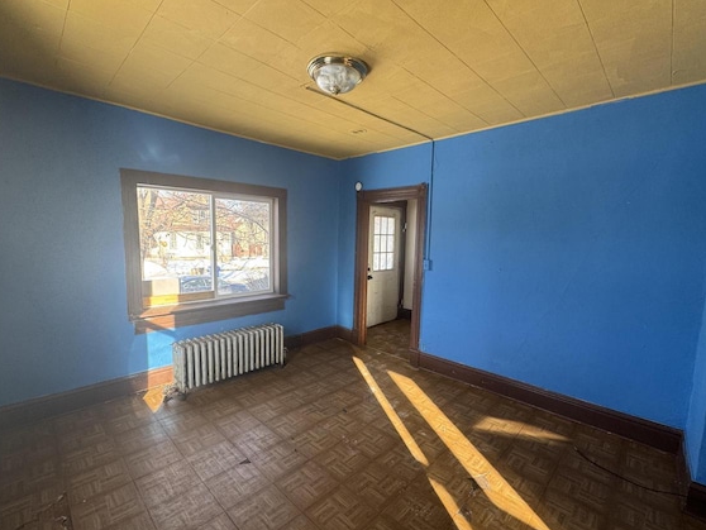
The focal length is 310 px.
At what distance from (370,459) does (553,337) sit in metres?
1.89

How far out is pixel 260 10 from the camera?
4.84 feet

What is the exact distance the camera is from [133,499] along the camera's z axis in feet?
5.62

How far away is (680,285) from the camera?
2.21 metres

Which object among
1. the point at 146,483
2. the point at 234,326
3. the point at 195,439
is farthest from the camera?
the point at 234,326

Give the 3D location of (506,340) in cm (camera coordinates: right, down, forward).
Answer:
(147, 73, 300)

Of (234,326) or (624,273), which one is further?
(234,326)

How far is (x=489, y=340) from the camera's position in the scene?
3.12 metres

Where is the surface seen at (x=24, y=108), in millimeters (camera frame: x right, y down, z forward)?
(-2392, -1139, 2226)

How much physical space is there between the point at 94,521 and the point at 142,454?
1.65ft

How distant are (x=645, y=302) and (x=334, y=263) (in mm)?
3356

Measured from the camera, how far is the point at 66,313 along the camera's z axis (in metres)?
2.44

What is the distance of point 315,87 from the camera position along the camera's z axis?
89.2 inches

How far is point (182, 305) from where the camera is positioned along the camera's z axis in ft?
10.2

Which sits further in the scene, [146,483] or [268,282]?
[268,282]

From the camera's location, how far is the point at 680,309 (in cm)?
222

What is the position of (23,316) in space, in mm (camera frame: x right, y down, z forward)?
(-2488, 392, 2271)

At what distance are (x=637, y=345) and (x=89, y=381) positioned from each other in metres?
4.41

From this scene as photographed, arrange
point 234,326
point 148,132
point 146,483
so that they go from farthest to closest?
point 234,326 → point 148,132 → point 146,483

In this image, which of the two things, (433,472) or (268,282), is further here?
(268,282)

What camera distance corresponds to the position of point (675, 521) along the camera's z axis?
1.72 m

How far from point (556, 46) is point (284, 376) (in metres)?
3.42

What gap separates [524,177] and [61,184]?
3880 mm
